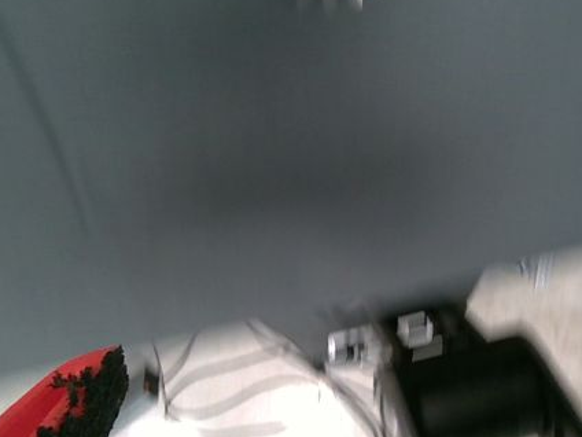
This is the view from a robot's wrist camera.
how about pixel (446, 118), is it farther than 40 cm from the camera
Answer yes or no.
no

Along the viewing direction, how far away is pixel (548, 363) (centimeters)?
48.6 cm

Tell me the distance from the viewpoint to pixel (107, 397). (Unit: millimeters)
89 mm

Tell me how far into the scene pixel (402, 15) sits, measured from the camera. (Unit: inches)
7.5 in

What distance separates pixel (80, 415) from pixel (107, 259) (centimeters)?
15.3 cm

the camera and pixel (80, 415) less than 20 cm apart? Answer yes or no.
yes

